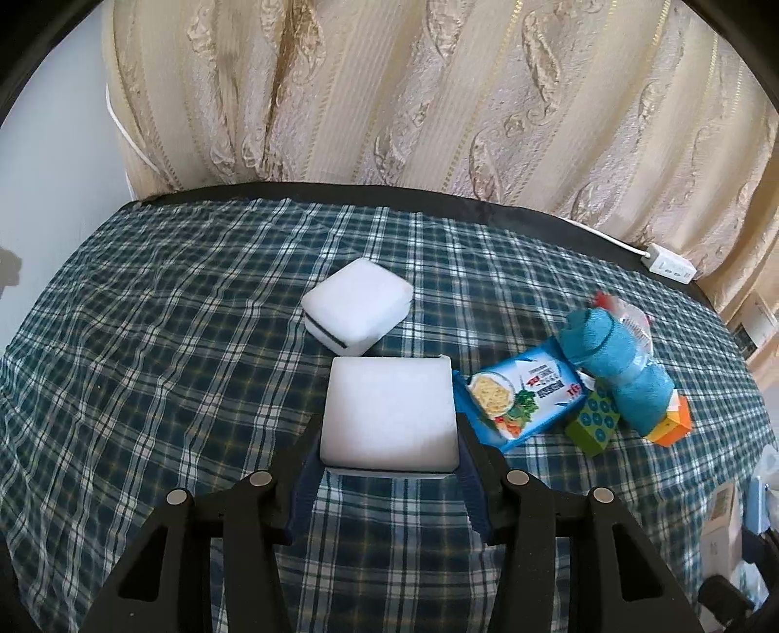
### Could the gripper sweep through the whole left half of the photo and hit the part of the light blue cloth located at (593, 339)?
No

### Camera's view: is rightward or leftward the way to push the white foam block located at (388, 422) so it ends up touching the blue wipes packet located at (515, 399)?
Rightward

